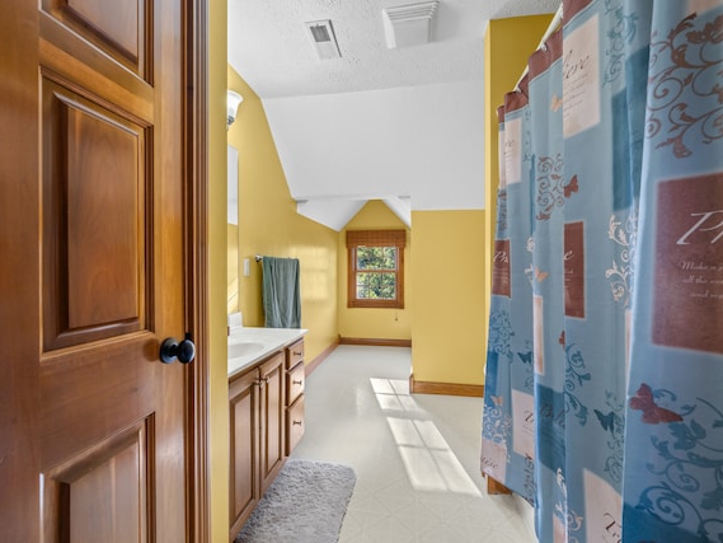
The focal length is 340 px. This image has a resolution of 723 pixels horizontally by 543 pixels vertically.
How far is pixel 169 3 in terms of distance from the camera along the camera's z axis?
2.86 feet

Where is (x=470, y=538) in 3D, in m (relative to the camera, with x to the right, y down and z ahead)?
(0.48, 1.17, 1.49)

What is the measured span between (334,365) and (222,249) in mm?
3208

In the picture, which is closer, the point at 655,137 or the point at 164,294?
the point at 655,137

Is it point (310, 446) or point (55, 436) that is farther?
point (310, 446)

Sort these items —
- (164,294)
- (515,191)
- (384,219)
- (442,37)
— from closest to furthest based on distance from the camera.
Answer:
1. (164,294)
2. (515,191)
3. (442,37)
4. (384,219)

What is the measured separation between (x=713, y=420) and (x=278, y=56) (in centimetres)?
243

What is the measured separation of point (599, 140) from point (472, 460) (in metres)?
1.93

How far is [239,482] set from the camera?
141cm

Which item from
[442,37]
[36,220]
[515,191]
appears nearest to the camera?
[36,220]

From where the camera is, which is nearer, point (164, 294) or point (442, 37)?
point (164, 294)

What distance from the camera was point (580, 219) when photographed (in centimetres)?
90

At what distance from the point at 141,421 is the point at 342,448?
5.54ft

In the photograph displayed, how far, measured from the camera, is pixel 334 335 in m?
5.11

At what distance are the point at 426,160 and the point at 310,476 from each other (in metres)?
2.60

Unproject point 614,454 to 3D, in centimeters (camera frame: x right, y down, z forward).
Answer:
(61, 45, 83)

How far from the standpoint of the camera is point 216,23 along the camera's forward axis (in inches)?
45.0

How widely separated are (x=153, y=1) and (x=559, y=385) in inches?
60.2

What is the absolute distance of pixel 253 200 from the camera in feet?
8.59

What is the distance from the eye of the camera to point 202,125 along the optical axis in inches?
38.6

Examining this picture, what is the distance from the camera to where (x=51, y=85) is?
588 millimetres

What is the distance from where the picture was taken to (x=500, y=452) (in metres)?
1.53

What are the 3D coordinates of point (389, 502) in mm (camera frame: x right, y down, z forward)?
(139, 1164, 1708)
